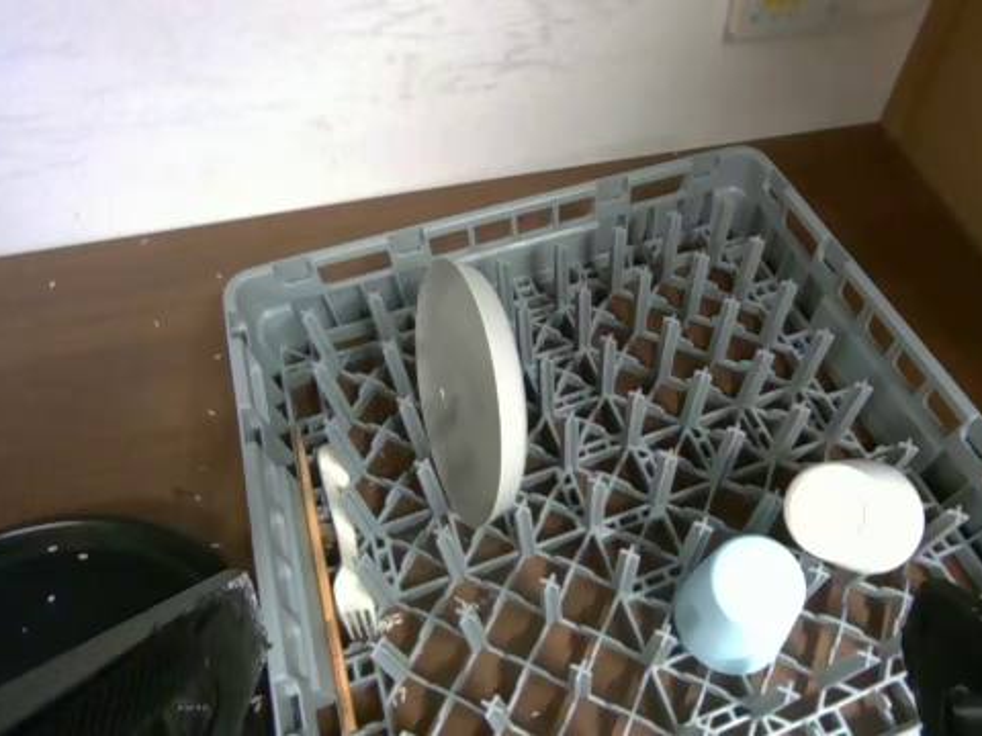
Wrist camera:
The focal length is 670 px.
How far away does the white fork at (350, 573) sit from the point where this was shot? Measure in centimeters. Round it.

It's about 47 centimeters away.

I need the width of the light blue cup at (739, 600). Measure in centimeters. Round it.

Maybe 7 centimeters.

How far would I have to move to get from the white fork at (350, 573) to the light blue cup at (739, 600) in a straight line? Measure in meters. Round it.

The distance is about 0.27 meters.

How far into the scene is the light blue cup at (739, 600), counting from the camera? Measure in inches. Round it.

15 inches, roughly.

